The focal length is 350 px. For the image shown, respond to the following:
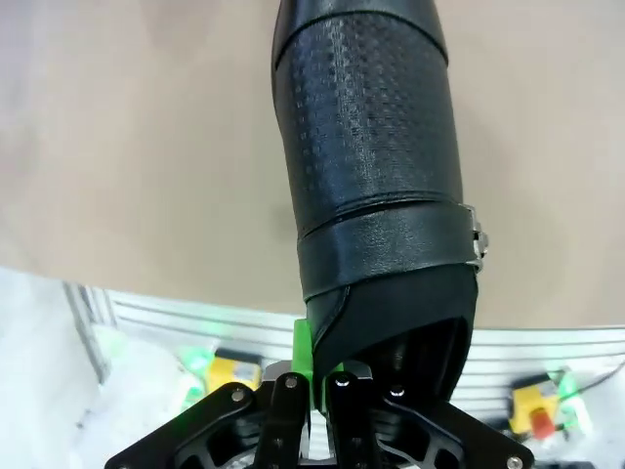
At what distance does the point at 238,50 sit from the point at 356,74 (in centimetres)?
15.5

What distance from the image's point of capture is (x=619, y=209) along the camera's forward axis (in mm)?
233

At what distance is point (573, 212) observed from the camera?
0.794 ft

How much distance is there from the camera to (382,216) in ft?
0.341

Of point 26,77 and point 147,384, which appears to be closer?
point 26,77

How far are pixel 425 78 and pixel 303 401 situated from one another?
11.6 centimetres

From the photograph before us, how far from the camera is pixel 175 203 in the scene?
28.0 centimetres

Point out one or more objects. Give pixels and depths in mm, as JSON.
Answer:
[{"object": "shoe", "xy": [376, 195], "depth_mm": 105}]

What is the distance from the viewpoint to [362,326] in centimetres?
10.5

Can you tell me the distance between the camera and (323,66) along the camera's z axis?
0.359 feet

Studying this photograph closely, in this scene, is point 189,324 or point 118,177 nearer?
point 118,177

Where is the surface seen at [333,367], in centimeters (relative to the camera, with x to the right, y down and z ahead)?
(0.7, 4.1, 11.0)

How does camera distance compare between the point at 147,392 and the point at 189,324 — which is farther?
the point at 189,324

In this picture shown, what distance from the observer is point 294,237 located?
28.0 centimetres

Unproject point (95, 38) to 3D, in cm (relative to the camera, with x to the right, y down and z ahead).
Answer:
(-18.3, -17.0, 22.4)

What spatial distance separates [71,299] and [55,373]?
1.318 ft

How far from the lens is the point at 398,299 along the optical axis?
0.333 ft

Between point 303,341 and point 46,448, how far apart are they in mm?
1979
